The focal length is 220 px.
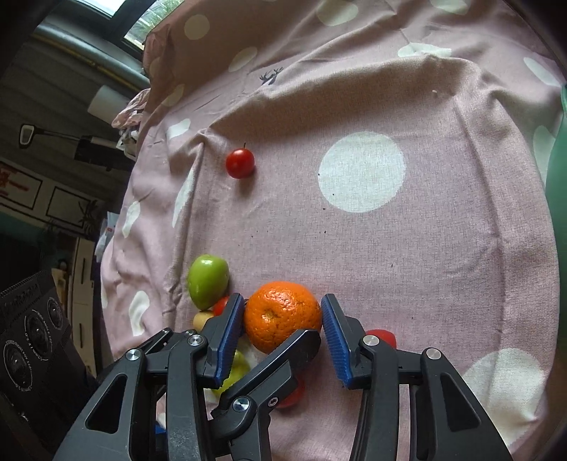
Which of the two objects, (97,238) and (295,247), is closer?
(295,247)

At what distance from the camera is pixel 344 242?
138 millimetres

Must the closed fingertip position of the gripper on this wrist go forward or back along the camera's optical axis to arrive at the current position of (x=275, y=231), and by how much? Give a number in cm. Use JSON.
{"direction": "forward", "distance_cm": 3.9}

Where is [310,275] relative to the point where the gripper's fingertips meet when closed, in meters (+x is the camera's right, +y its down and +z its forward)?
(0.017, -0.015, 0.015)

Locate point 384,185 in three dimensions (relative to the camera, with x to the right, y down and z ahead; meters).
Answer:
(0.068, -0.038, 0.132)

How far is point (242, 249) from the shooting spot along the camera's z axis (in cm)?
18.0

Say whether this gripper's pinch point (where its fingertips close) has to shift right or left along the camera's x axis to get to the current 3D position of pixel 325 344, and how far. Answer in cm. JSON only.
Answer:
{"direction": "right", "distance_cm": 2.6}

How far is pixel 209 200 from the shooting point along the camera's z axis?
0.663 feet

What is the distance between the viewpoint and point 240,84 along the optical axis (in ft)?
0.857

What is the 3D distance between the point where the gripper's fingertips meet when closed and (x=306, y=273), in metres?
0.028

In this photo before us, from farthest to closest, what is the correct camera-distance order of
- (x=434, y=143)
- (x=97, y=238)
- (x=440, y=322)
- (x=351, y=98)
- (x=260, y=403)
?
1. (x=97, y=238)
2. (x=351, y=98)
3. (x=434, y=143)
4. (x=440, y=322)
5. (x=260, y=403)

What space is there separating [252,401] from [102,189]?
2287mm

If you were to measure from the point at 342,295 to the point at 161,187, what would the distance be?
0.278m

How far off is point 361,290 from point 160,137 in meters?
0.445

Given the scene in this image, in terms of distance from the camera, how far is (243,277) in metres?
0.172

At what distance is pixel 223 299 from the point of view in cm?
15.2

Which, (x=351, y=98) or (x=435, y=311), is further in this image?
(x=351, y=98)

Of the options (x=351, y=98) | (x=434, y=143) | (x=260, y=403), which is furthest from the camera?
(x=351, y=98)

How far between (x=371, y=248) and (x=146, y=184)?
34.9 cm

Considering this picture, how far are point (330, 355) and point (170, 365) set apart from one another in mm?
96

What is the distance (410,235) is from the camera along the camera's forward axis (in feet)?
0.380

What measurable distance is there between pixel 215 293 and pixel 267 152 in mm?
135

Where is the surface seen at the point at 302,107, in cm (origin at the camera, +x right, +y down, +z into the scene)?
(1.7, -11.9, 16.5)

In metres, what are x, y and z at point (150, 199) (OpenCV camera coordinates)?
(-0.204, -0.068, 0.287)

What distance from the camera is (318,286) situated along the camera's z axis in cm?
13.9

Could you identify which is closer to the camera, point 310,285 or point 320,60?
point 310,285

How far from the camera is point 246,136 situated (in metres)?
0.203
